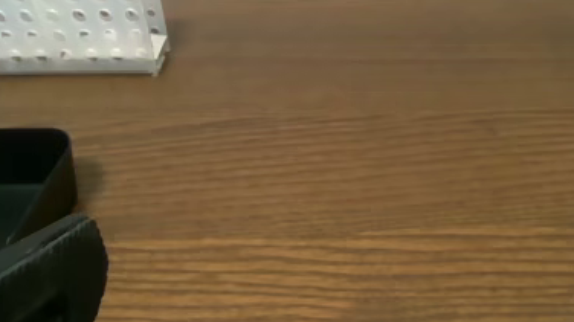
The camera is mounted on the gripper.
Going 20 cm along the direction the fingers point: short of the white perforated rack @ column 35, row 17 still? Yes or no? yes
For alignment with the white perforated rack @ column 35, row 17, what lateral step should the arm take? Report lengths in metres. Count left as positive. +0.284
